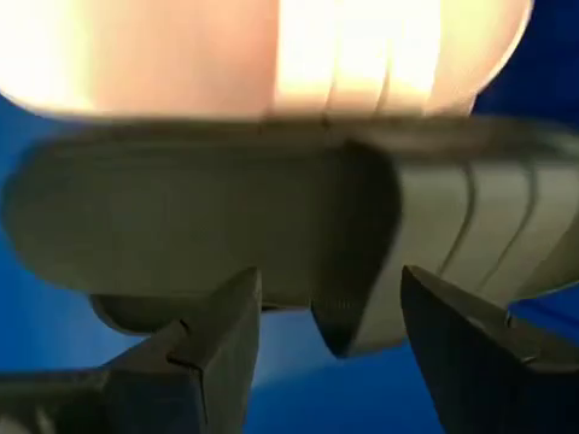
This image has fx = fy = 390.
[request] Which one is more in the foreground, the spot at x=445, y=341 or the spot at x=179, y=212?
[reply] The spot at x=445, y=341
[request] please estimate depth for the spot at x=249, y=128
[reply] 17.5 cm
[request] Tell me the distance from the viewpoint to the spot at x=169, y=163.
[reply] 16.7 cm
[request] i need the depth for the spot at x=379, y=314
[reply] 17.9 cm
